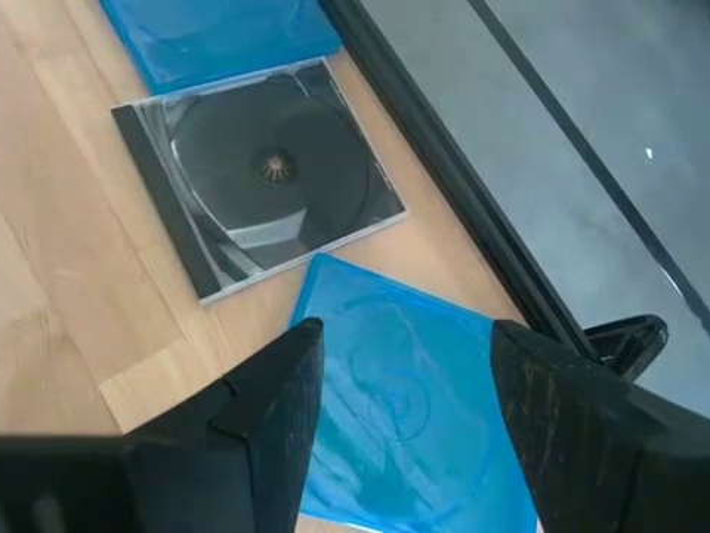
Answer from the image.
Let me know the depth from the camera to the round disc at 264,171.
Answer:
300mm
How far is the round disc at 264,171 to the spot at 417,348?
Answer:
145mm
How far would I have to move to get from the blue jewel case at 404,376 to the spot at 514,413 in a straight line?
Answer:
196mm
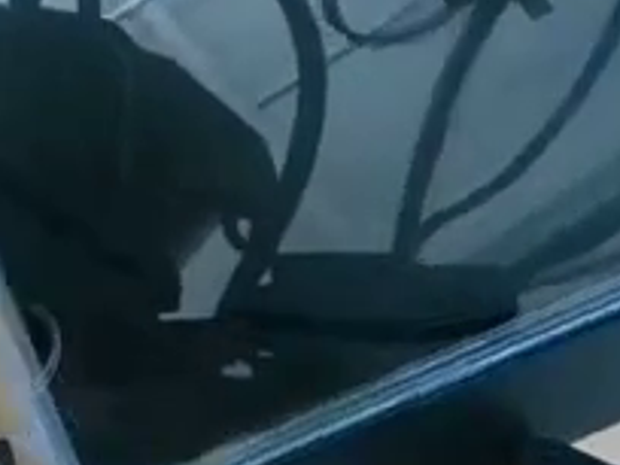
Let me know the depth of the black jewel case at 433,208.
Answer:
111mm
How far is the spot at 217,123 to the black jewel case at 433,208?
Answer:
25mm
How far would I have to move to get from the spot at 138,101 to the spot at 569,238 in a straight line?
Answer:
49mm
